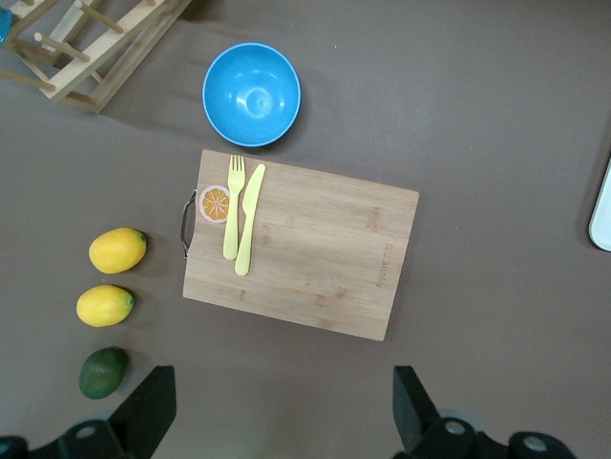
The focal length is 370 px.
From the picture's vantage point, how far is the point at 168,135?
564 mm

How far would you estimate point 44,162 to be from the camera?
1.928 ft

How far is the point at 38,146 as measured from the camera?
0.584 meters

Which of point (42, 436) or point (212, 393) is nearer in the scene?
point (212, 393)

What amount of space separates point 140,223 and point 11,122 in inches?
10.11

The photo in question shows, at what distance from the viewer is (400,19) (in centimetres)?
51.3

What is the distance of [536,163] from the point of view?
52.8 cm

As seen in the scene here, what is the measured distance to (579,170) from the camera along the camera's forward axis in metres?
0.525

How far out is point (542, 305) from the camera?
1.834ft

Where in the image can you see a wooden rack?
(86, 42)

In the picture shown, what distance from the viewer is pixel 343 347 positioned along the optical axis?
23.46 inches

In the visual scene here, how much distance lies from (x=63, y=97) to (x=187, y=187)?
0.197m

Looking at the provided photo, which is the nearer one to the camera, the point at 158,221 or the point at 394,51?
the point at 394,51

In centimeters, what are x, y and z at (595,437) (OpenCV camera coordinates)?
(45.4, 32.2, 58.3)

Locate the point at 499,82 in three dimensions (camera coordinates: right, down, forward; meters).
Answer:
(0.268, -0.212, 0.515)

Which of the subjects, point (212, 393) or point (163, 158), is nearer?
point (163, 158)

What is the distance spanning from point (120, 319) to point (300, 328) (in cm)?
28.6

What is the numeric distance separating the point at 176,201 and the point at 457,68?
460 mm
